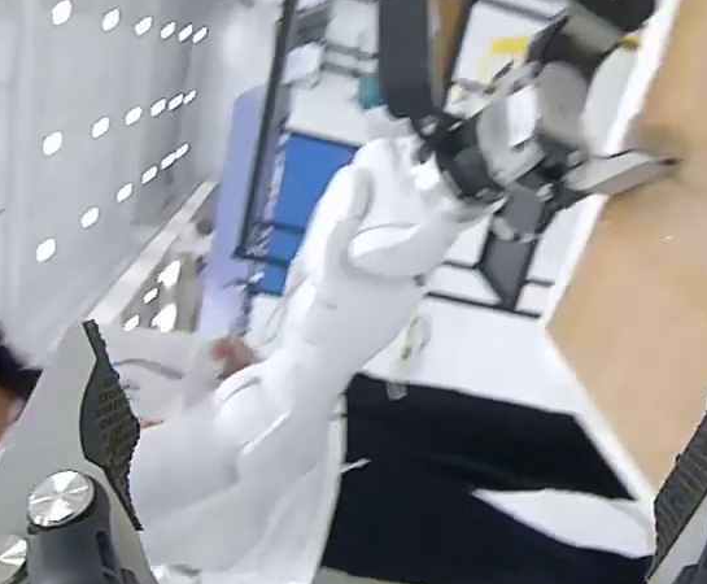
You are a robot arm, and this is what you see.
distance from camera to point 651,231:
30 centimetres
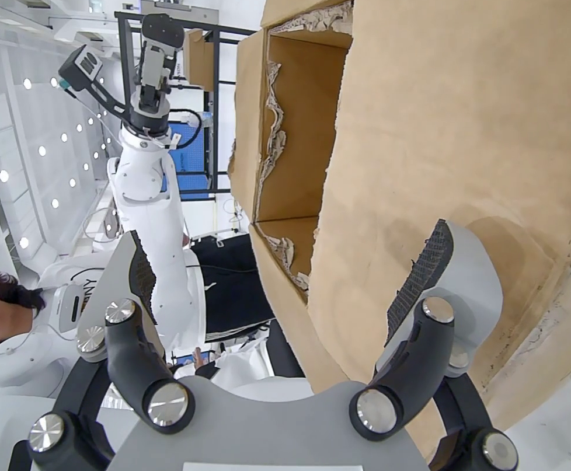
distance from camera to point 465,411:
7 centimetres
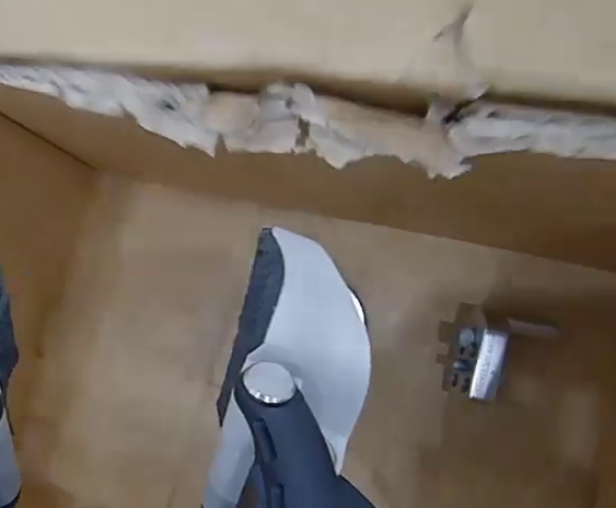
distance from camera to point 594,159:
15 centimetres
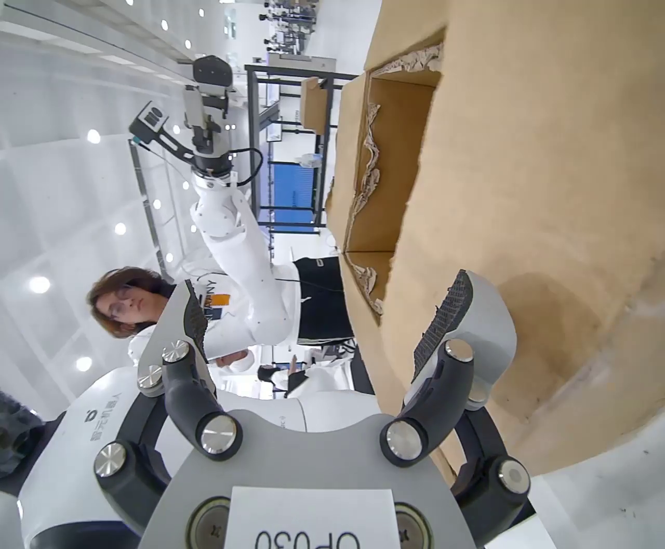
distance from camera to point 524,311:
10 centimetres
